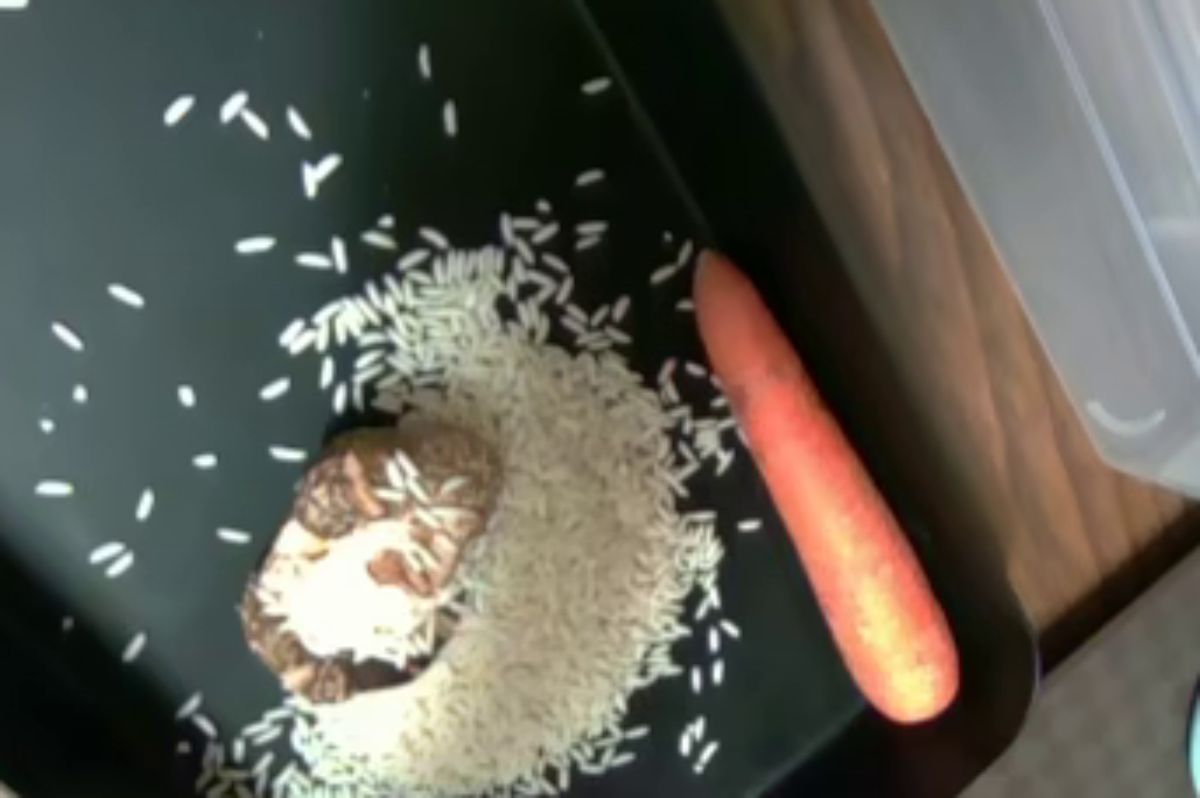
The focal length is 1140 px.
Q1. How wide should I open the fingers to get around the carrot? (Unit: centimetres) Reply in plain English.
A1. Around 2.3 centimetres, I'd say.

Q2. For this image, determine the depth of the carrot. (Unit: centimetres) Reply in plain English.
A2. About 28.7 centimetres from the camera.

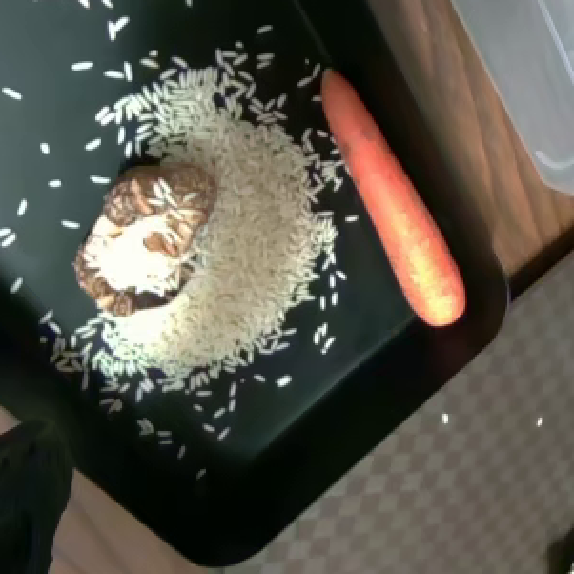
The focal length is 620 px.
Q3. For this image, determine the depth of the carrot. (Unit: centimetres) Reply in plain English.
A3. About 28.8 centimetres from the camera.

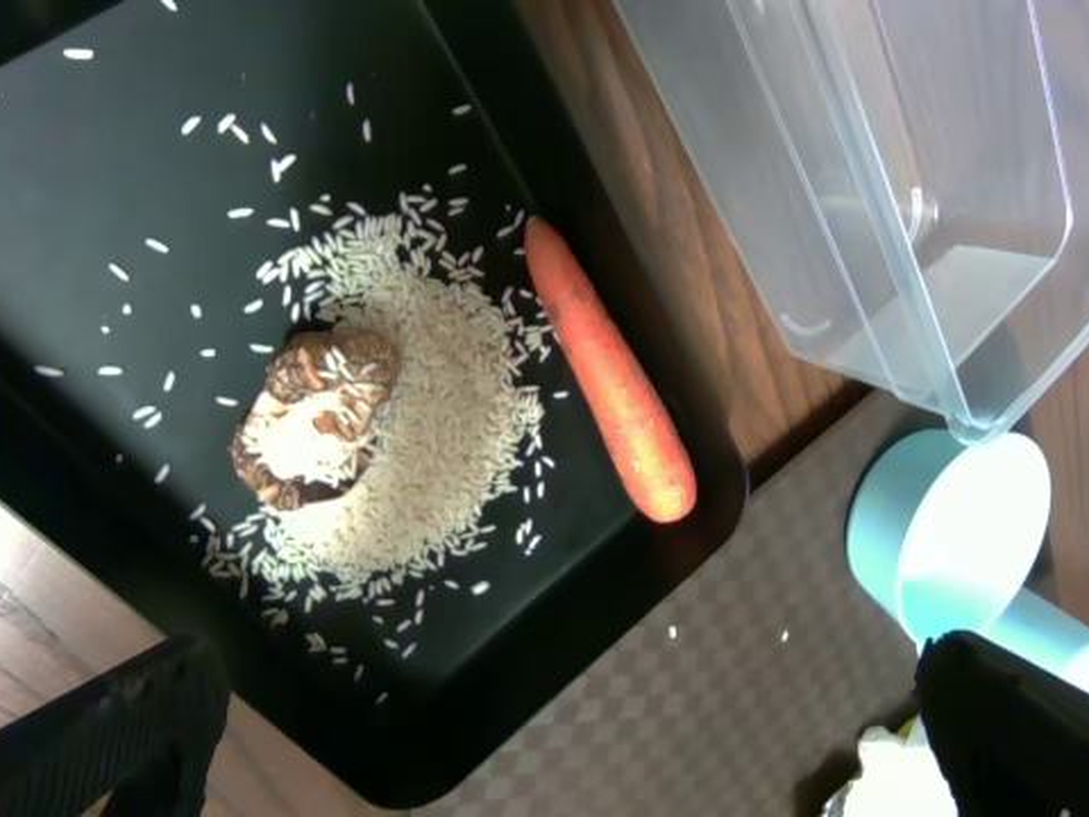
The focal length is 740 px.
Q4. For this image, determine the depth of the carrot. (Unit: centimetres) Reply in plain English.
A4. About 28.7 centimetres from the camera.

